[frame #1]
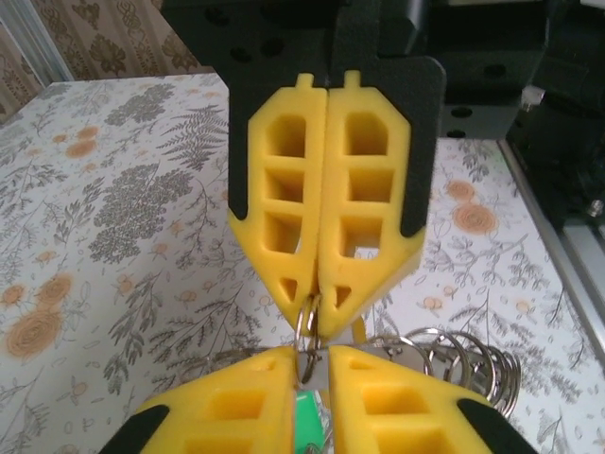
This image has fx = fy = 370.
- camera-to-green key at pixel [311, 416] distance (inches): 9.3
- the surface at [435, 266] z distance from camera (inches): 12.4
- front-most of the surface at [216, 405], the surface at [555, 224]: surface at [216, 405]
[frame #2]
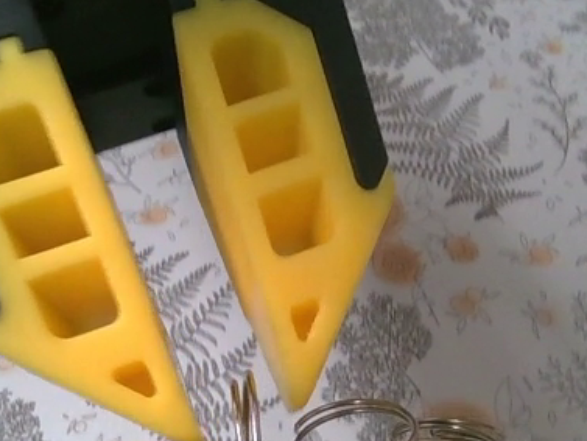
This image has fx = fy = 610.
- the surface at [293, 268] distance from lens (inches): 3.7
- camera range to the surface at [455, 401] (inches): 11.6
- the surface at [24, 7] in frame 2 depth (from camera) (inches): 3.6
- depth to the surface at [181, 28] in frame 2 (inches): 3.7
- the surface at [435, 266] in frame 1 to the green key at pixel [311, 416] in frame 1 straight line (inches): 6.3
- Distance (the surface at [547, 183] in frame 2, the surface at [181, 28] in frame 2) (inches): 13.7
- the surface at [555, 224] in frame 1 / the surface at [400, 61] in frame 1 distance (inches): 12.9
